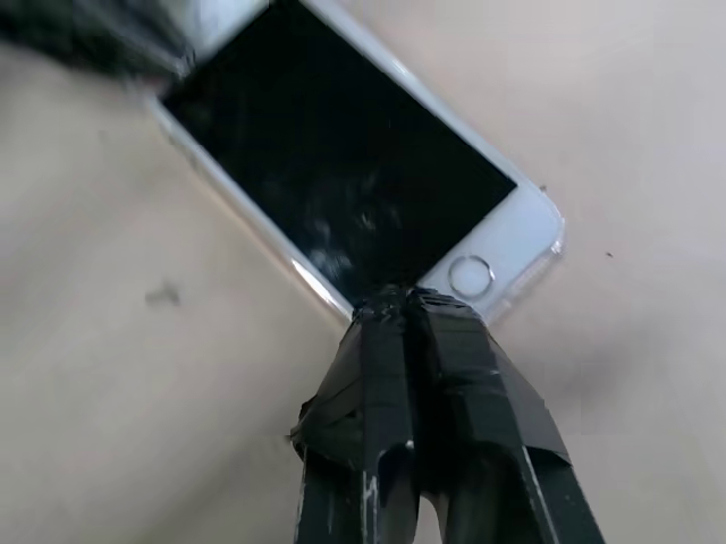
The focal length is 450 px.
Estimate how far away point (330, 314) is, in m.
0.107
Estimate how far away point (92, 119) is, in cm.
12.0
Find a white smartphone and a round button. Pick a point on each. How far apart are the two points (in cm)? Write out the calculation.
White smartphone: pixel (371, 187), depth: about 11.2 cm
Round button: pixel (470, 272), depth: about 10.7 cm
Difference across the image: about 3.2 cm
Depth difference = 11.2 - 10.7 = 0.5 cm
Straight-line distance = sqrt(difference across the image^2 + depth difference^2) = sqrt(3.2^2 + 0.5^2) = 3.2 cm
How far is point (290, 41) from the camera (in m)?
0.124
